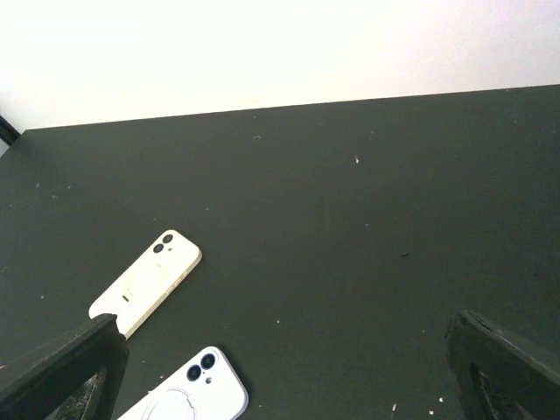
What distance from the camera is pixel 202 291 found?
0.420 metres

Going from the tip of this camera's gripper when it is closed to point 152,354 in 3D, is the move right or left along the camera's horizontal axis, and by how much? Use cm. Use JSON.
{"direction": "left", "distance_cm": 14.3}

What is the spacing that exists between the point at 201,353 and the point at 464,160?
0.396m

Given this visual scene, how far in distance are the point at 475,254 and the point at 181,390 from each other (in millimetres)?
337

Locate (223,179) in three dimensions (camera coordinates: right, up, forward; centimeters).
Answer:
(-8.2, 4.9, 53.3)

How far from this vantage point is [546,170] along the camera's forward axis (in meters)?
0.403

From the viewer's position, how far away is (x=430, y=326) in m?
0.331

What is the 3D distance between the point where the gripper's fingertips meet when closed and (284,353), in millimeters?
278

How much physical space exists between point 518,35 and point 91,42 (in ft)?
2.205

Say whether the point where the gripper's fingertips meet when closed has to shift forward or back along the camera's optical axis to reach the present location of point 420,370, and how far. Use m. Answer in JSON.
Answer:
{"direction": "forward", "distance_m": 0.215}

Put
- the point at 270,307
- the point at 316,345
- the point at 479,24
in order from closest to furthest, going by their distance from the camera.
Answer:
the point at 316,345, the point at 270,307, the point at 479,24

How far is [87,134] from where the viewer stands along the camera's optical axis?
0.727m

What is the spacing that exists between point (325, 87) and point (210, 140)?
21.8 centimetres

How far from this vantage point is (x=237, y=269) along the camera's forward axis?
0.427 meters

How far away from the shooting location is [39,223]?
0.582 metres

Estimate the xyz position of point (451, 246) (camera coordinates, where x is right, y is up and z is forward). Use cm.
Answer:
(19.3, -3.9, 37.5)

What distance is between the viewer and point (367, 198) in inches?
17.43

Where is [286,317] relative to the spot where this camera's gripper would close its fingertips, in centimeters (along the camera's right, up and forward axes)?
(0.8, -8.2, 27.8)

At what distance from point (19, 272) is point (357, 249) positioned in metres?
0.507

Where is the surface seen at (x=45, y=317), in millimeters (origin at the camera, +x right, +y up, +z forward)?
(-311, -143, 456)

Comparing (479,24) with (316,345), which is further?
(479,24)

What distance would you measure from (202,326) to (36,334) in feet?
0.775

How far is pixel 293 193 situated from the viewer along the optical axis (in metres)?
0.479

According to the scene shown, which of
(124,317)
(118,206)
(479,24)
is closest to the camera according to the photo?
(124,317)

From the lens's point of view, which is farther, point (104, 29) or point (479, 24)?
point (104, 29)

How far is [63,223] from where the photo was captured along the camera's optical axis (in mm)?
566

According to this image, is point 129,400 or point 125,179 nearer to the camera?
point 129,400
